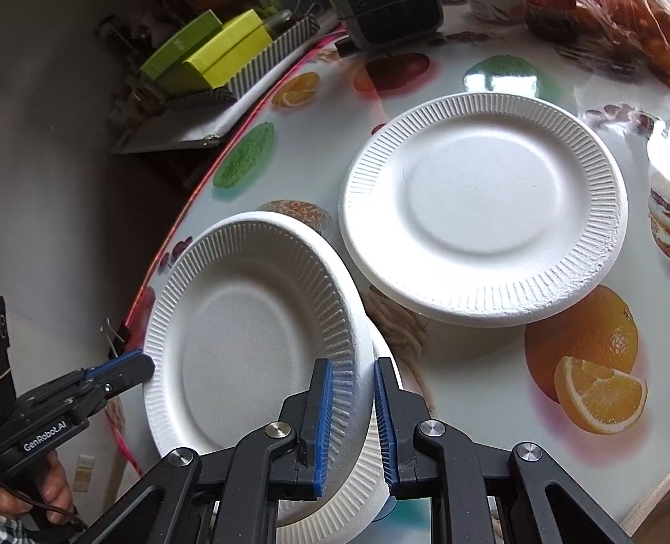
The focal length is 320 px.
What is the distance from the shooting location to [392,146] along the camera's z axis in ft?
0.687

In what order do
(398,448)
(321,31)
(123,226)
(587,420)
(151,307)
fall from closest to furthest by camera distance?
1. (398,448)
2. (587,420)
3. (151,307)
4. (321,31)
5. (123,226)

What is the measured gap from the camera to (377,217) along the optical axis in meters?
0.191

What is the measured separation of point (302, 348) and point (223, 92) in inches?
17.70

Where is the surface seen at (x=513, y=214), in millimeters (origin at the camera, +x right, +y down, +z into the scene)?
(99, -33, 154)

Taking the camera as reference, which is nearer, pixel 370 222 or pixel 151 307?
pixel 370 222

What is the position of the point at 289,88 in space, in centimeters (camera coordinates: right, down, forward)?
(-5.8, -22.7, 34.4)

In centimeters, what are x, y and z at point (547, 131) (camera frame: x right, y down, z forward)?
(13.7, -9.4, 15.8)

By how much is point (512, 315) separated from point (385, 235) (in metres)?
0.086

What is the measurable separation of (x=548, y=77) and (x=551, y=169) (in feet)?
0.417

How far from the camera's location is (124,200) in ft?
2.966

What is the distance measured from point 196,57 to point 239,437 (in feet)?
1.664

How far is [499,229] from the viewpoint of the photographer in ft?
0.509

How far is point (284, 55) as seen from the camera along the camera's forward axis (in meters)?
0.442

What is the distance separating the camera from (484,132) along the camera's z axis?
7.32 inches

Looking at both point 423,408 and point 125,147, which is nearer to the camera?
point 423,408

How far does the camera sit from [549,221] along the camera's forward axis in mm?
142

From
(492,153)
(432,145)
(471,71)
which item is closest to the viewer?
(492,153)

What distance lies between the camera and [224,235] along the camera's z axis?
176 mm

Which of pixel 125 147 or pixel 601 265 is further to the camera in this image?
pixel 125 147

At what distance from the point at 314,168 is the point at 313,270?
0.463 ft

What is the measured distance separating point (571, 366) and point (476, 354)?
5.0 cm

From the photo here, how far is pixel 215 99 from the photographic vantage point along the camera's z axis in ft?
1.483
